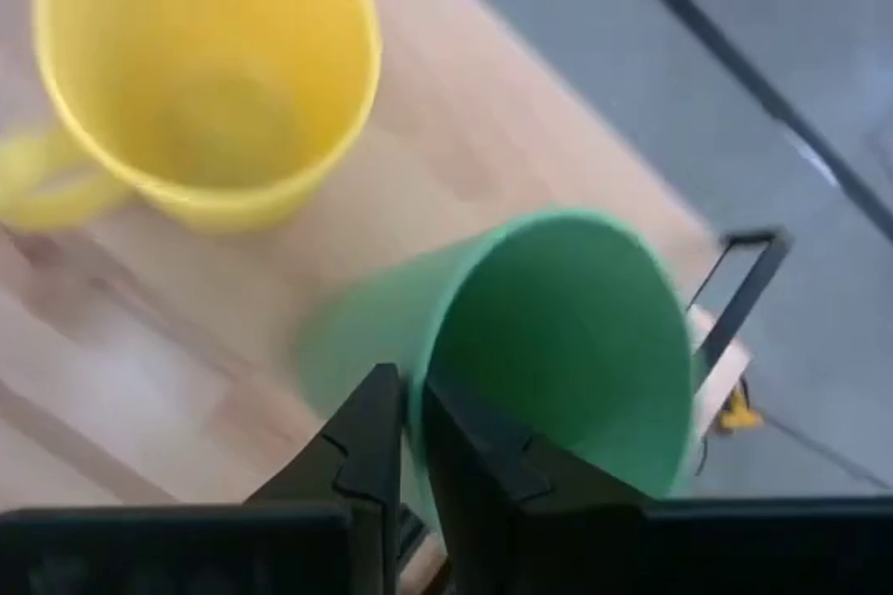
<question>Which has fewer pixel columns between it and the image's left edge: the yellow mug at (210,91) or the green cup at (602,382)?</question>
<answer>The yellow mug.</answer>
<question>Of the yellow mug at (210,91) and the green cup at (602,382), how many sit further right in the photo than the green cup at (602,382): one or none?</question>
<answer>None.</answer>
